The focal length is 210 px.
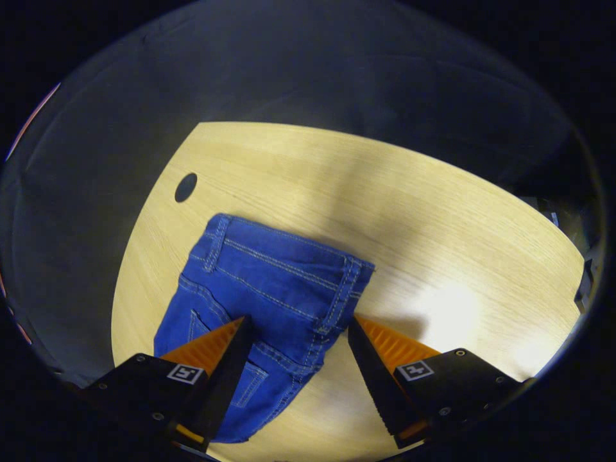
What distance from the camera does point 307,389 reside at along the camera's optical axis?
0.13 m

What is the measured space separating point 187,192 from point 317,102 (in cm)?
41.1

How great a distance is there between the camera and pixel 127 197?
0.957ft

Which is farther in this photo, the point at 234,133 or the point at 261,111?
the point at 261,111

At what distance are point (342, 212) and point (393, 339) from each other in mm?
120

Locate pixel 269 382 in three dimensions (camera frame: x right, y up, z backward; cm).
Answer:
(-3.0, -14.6, -12.8)

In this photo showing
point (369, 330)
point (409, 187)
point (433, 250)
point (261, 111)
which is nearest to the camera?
point (369, 330)

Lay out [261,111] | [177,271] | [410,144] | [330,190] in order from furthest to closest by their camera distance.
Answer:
[410,144]
[261,111]
[177,271]
[330,190]

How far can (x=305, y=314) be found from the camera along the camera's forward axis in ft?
0.44

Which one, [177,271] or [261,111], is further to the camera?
[261,111]

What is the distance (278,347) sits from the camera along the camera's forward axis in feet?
0.44

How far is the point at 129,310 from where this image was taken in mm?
272

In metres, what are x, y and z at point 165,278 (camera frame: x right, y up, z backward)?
(-0.205, -0.078, -0.239)

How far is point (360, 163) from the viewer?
18.5cm

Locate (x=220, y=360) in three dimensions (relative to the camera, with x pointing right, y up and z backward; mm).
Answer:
(-43, -74, -78)

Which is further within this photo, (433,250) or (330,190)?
(330,190)

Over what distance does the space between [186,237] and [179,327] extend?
0.14m

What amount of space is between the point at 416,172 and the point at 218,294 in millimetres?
221

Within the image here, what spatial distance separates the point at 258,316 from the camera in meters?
0.15

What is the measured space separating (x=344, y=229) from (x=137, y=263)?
37.9 centimetres

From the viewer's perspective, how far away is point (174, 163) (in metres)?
0.34

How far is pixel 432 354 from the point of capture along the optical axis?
0.07 meters

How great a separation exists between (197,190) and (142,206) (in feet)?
0.67
